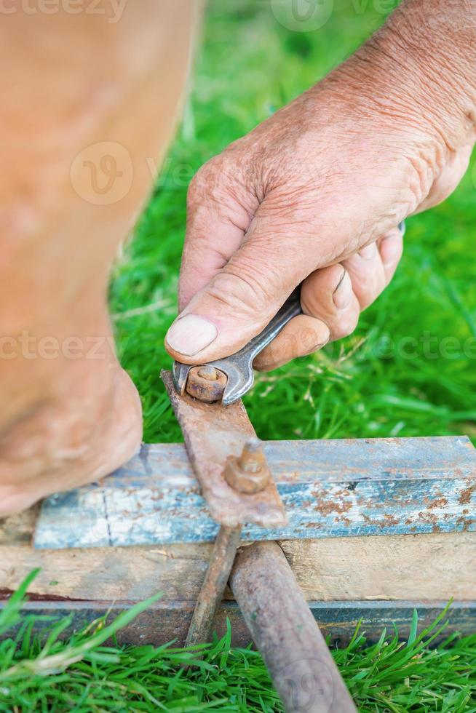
Give me the width of the rusty bolt @ [248, 469], please. I need it in millimeters. Answer: 16 millimetres
how long is the thing, the wrench jaw @ [230, 370]
I need it in millimeters. Answer: 28 millimetres
I'm about to grab the rusty metal bracket. How wide is it, in millimeters? Answer: 22 millimetres
Pick the nearer of the rusty bolt @ [248, 469] and the wrench jaw @ [230, 370]. Answer: the rusty bolt
What distance separates the rusty metal bracket from the camera, in millimeters? Answer: 366 millimetres
